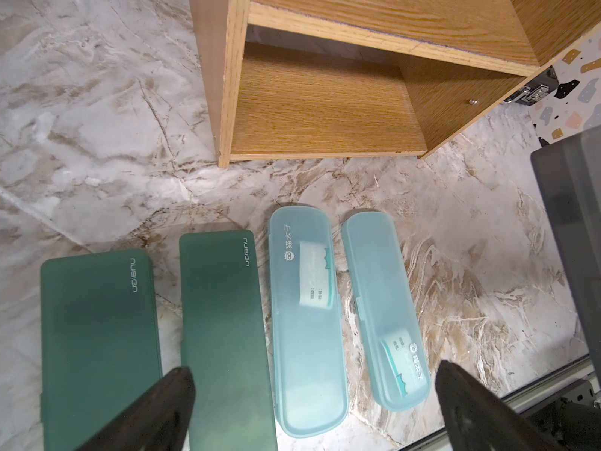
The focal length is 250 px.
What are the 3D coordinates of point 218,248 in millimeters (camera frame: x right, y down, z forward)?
(-77, 21, 244)

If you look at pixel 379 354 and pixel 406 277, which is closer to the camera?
pixel 379 354

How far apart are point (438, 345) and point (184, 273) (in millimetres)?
322

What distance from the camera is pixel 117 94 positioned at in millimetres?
281

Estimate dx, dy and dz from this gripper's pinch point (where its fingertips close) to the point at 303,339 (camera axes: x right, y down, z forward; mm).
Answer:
(-3, 55, 160)

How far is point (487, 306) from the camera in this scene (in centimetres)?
36.9

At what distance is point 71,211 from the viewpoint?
0.239 meters

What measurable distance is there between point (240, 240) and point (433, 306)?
0.273 meters

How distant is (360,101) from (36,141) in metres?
0.360

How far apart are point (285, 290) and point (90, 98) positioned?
0.872 ft

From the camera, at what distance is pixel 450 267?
366 mm

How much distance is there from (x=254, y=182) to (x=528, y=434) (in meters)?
0.285

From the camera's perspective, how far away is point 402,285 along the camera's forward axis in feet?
1.011

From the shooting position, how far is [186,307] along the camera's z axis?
222 millimetres

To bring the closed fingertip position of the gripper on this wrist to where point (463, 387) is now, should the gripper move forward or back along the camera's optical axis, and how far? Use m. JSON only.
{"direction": "back", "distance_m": 0.020}

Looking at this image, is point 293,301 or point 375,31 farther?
point 293,301

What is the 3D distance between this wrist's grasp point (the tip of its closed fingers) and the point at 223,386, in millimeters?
158

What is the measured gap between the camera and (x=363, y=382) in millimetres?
278

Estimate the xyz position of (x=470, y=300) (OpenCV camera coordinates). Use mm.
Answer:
(255, 106, 361)

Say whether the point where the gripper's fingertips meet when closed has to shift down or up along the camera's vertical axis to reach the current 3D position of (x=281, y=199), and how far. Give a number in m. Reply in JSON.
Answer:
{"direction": "up", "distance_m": 0.082}

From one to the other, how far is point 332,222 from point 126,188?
0.222m

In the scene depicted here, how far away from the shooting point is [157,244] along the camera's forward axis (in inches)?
9.94

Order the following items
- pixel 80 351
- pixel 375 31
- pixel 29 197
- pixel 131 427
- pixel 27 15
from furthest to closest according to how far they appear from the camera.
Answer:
pixel 27 15
pixel 29 197
pixel 80 351
pixel 375 31
pixel 131 427

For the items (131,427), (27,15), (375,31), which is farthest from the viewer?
(27,15)

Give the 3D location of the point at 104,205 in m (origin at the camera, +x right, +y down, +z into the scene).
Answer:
(-0.182, -0.017, 0.248)

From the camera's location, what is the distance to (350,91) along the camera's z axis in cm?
36.7
